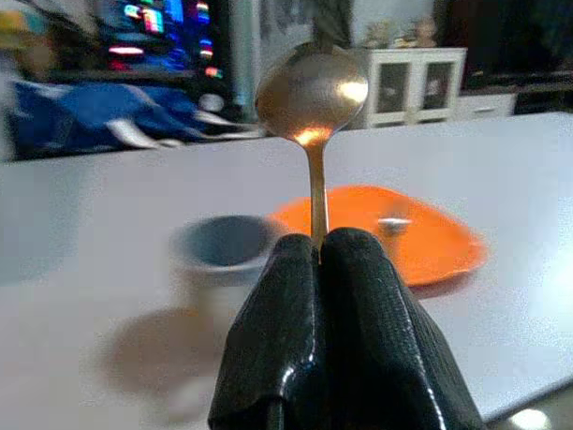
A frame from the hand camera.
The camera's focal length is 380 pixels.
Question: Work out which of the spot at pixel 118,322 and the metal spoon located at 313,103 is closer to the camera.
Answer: the metal spoon located at 313,103

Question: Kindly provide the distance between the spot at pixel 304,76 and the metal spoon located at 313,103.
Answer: around 0.4 inches

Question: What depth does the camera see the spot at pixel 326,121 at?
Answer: around 5.1 inches

